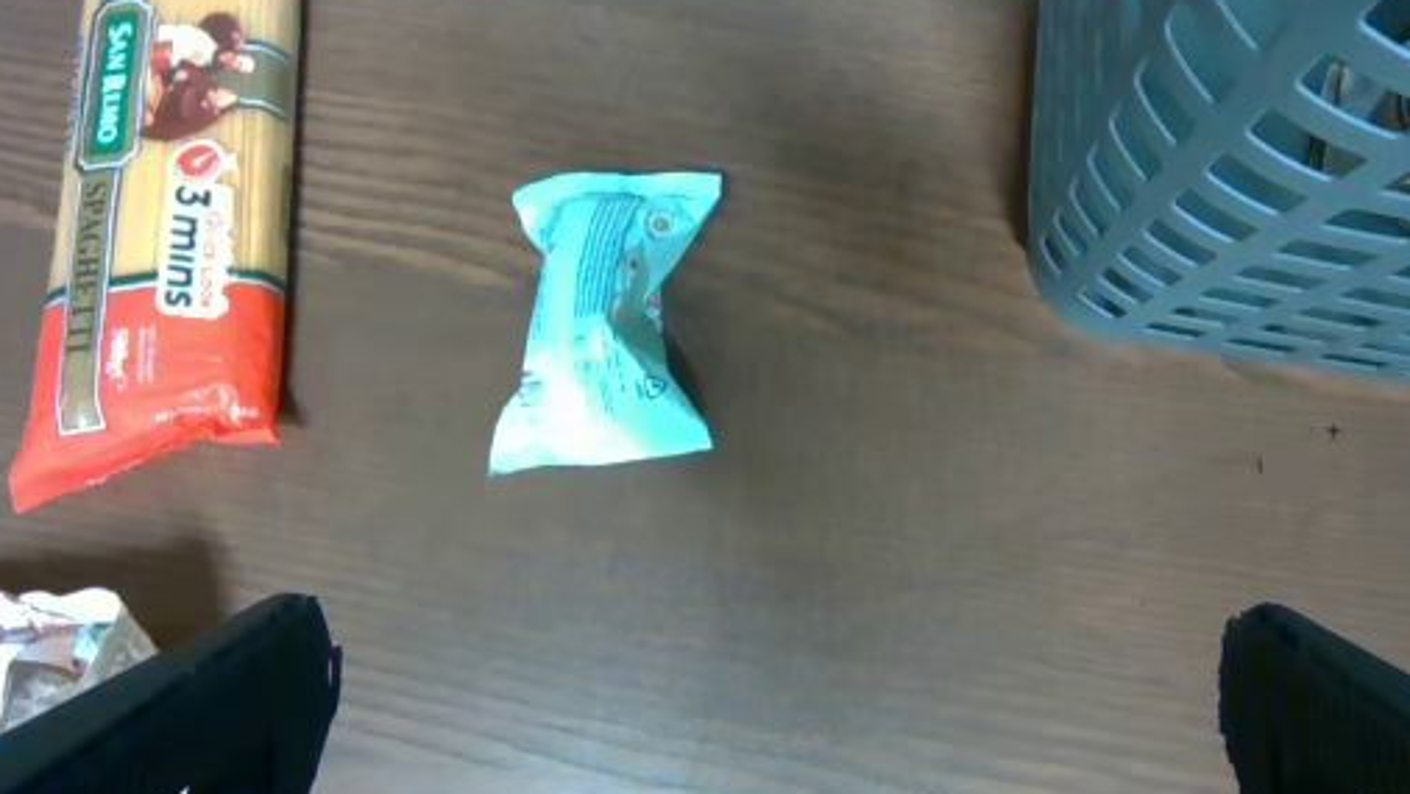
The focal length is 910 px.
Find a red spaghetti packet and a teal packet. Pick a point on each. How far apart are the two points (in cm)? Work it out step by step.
Red spaghetti packet: pixel (165, 302), depth ≈ 33.1 cm
Teal packet: pixel (597, 410), depth ≈ 32.4 cm
Offset in the image plane ≈ 16.6 cm
Depth offset = 33.1 - 32.4 = 0.7 cm
Distance = sqrt(offset in the image plane^2 + depth offset^2) = sqrt(16.6^2 + 0.7^2) = 16.6 cm
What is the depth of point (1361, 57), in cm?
16.8
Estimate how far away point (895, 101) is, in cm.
42.0
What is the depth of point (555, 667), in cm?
33.3
